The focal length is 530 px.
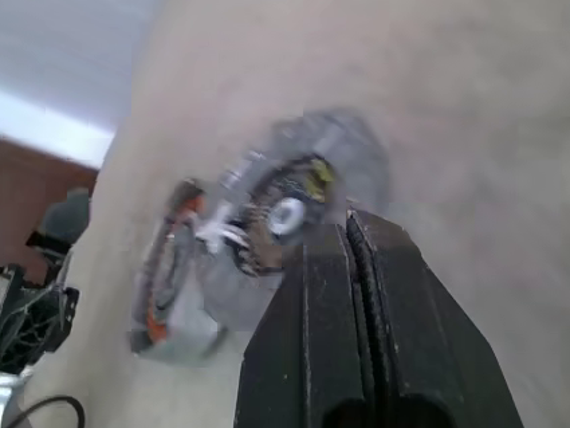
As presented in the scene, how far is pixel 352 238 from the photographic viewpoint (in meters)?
0.088

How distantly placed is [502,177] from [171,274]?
19.5 cm

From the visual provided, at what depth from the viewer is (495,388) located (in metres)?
0.065

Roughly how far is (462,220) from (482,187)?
0.012 m

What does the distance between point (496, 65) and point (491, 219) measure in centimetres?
5.5

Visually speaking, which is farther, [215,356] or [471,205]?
[215,356]

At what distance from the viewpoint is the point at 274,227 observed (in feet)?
0.733

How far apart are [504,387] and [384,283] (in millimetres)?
19

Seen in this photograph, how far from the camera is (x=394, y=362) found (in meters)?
0.063

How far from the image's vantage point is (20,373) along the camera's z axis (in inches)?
15.07

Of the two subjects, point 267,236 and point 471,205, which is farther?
point 267,236

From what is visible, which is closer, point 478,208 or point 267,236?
point 478,208

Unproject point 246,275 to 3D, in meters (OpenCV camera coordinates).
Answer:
(-0.017, 0.026, 0.231)

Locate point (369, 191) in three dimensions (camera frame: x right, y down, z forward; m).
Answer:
(0.032, -0.009, 0.198)

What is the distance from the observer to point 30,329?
1.200 ft

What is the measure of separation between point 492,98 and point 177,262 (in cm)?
18.7

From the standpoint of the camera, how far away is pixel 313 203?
0.210 m

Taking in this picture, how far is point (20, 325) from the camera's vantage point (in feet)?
1.180

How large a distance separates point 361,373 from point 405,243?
0.025 metres

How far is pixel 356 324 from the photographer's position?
0.229 feet

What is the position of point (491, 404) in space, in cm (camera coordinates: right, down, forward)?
(2.4, 2.2, 6.3)
